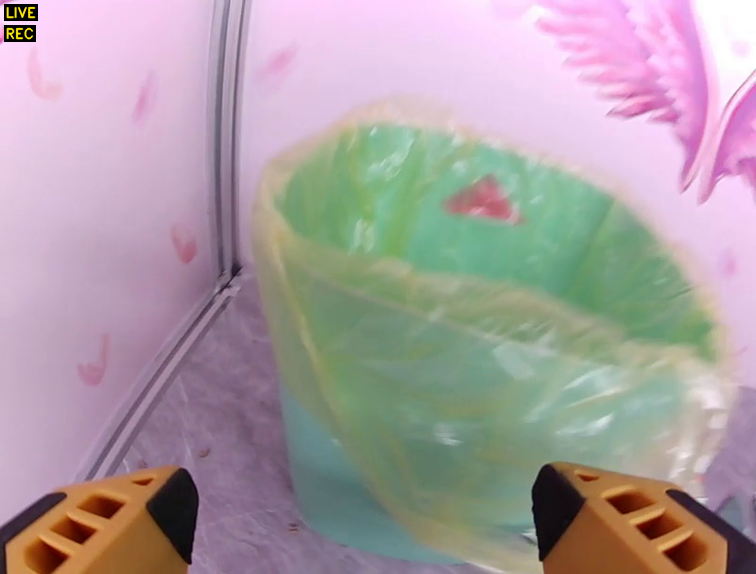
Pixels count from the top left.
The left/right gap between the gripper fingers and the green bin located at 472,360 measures 0.9 inches to the right.
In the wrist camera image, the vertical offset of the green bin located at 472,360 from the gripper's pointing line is 1.0 inches up.
